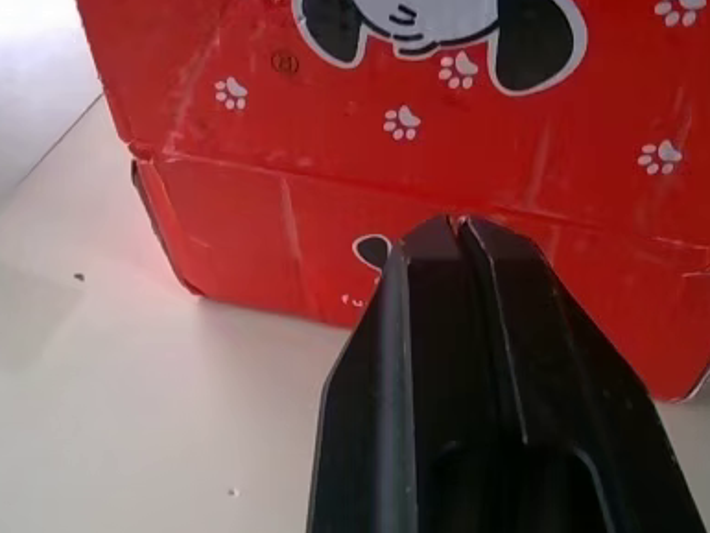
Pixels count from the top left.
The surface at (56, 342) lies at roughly 281 millimetres from the camera.
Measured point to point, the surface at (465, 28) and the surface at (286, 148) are 67 millimetres apart.
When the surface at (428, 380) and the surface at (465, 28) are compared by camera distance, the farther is the surface at (465, 28).
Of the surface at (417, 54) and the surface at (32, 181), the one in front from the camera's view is the surface at (417, 54).
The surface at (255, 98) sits 185 millimetres from the camera.
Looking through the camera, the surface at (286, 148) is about 198 millimetres away.
